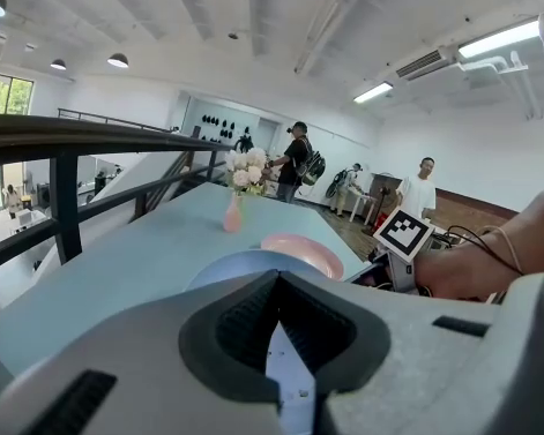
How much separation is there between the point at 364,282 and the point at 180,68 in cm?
580.6

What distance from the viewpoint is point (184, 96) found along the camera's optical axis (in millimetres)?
4671

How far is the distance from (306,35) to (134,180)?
4.046m

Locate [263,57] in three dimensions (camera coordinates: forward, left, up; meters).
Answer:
(3.441, 0.223, 4.232)

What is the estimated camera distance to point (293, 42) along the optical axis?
257.2cm

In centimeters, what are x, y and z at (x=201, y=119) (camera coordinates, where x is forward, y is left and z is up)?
(541.1, 259.6, 349.6)

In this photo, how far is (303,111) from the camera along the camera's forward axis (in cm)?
405.3

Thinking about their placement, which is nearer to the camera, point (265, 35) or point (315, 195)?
point (265, 35)

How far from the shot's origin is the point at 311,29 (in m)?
1.934

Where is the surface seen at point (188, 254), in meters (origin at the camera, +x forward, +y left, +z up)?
(0.424, 0.210, -0.099)

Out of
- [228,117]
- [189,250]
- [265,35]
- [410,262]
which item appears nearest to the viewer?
[410,262]

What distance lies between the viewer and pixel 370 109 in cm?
401.9

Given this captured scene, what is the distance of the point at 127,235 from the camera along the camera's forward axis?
0.384m

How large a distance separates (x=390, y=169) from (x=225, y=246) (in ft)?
15.489

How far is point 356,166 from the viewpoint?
4501 mm

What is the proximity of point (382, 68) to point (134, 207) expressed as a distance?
5458 millimetres

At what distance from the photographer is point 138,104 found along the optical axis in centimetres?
362.4

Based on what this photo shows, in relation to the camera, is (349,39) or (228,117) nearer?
(349,39)

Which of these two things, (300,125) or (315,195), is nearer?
(300,125)

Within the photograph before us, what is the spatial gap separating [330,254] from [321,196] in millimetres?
4549

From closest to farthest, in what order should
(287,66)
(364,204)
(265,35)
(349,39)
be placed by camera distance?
(349,39)
(265,35)
(287,66)
(364,204)

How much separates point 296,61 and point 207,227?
494.1cm

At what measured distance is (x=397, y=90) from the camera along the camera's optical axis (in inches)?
104.19
